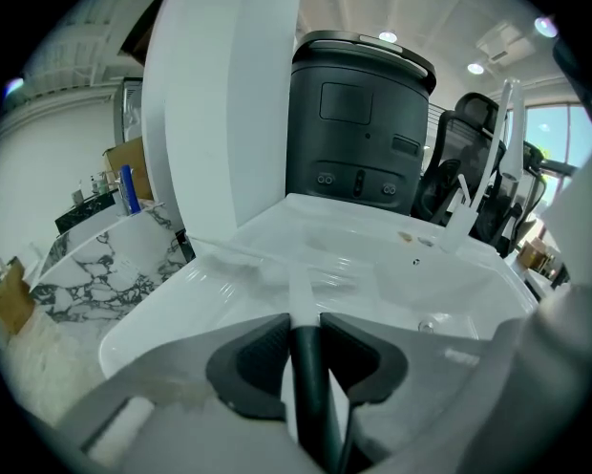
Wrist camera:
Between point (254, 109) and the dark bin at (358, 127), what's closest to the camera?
Point (254, 109)

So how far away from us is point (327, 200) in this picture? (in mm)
Approximately 364 millimetres

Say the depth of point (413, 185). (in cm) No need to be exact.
Approximately 41 centimetres

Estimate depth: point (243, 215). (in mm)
Approximately 274 millimetres

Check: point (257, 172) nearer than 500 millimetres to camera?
Yes

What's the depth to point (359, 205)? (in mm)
Approximately 342 millimetres

